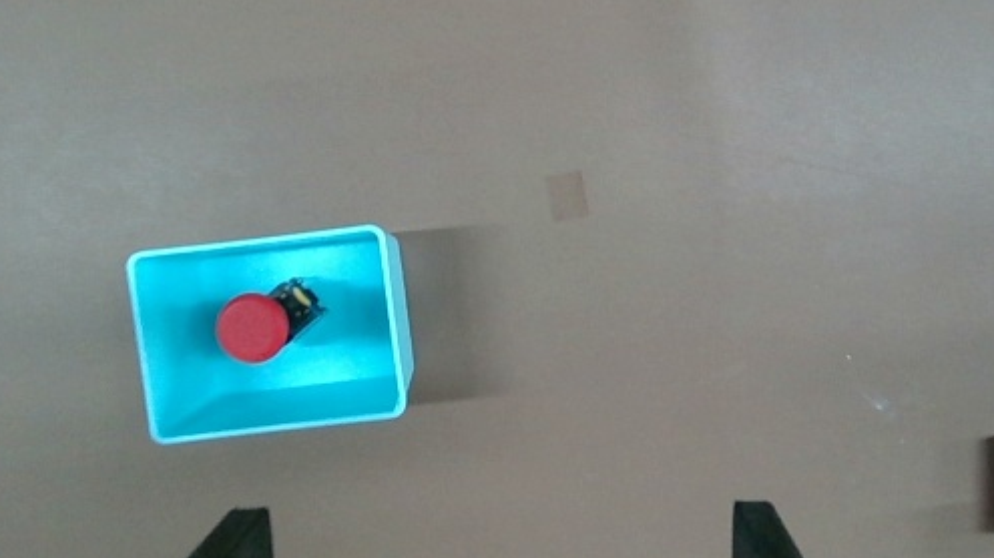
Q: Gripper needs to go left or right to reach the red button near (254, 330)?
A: left
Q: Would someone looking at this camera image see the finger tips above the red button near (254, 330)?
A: no
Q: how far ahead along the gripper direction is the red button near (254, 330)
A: about 25.5 centimeters
